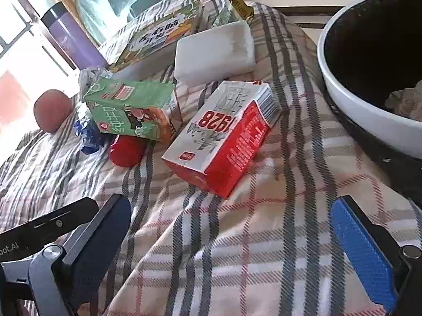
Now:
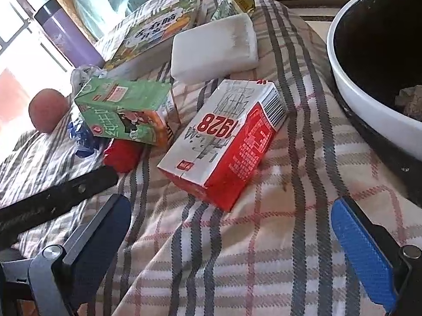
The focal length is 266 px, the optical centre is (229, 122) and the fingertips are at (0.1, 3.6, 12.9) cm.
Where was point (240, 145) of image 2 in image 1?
[237, 139]
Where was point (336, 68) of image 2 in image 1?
[325, 71]
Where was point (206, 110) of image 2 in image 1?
[206, 108]
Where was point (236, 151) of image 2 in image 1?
[233, 143]
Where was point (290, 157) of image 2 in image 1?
[282, 150]
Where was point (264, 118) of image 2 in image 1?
[259, 115]
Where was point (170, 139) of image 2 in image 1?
[173, 135]
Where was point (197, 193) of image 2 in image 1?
[197, 180]
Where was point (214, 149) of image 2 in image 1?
[213, 141]
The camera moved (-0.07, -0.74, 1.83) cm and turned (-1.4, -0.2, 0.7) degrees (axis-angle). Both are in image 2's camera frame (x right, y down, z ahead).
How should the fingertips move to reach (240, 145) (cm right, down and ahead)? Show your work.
Same point in image 1: (237, 139)
Lens distortion: small
Corrected for the turn = (237, 139) rotated by (1.4, 0.2, -0.7) degrees = (238, 132)
Shift in y = 132 - 145 = -13 px
Pixels from centre = 132 - 122 = 10 px
Depth = (focal length · move down - pixels from centre · move ahead) / shift = (266 · (-0.74) - 10 · 1.83) / (-13) = (-196.84 - 18.3) / (-13) = -215.14 / (-13) = 16.5 cm
Right of the camera = (x - centre x) · depth / focal length = (240 - 229) · 16.5 / 266 = 0.7 cm
Down from the camera = (y - centre y) · depth / focal length = (145 - 122) · 16.5 / 266 = 1.4 cm
From the fingertips = (right, down, depth) - fingertips = (0.7, 1.4, 16.5) - (0.1, 3.6, 12.9) = (0.6, -2.2, 3.6) cm
Is that point where the fingertips would close? no
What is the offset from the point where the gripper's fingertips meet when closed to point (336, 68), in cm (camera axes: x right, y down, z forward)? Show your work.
Same point in image 1: (325, 71)
Lens distortion: too large to triangulate
Depth ≈ 15.2 cm
Right of the camera ≈ 6.6 cm
Down from the camera ≈ -3.3 cm
From the fingertips = (right, down, depth) - fingertips = (6.6, -3.3, 15.2) - (0.1, 3.6, 12.9) = (6.5, -6.9, 2.3) cm
Is that point where the fingertips would close? no
